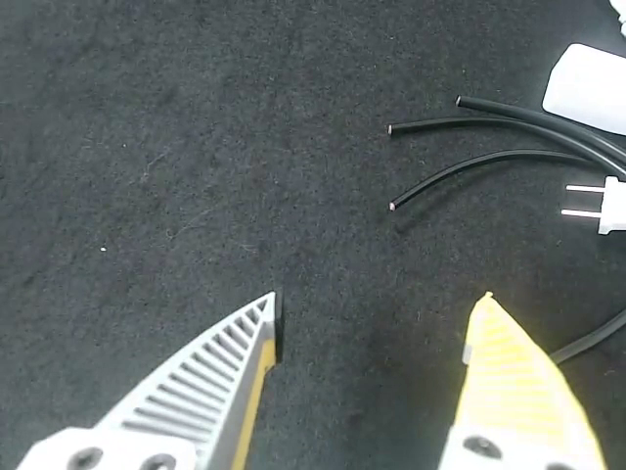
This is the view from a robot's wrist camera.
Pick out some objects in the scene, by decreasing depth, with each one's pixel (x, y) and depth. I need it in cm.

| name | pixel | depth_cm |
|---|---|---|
| black cable | [558, 124] | 21.7 |
| white plastic object | [587, 85] | 20.4 |
| white plastic object | [611, 216] | 18.6 |
| black cable | [593, 339] | 18.3 |

